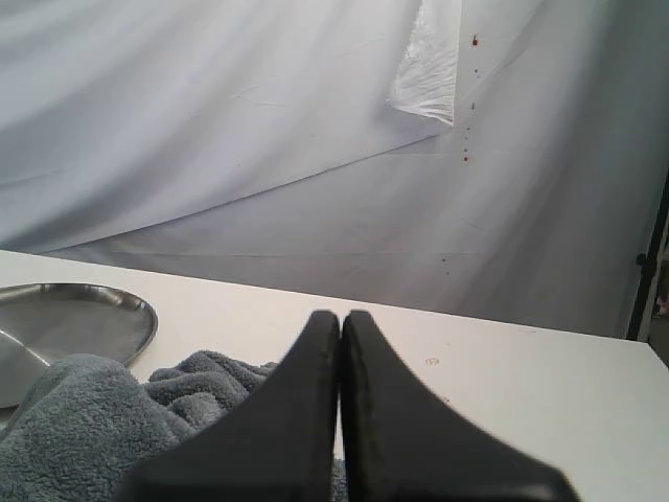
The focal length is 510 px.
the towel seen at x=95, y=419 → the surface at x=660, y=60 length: 1.277 m
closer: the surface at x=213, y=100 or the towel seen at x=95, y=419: the towel seen at x=95, y=419
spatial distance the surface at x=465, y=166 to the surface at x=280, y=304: 0.695 m
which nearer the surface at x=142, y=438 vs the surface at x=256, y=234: the surface at x=142, y=438
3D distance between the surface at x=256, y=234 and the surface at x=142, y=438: 1.021 m
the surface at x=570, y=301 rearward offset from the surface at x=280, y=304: 0.577 m
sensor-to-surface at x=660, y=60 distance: 1.127 m
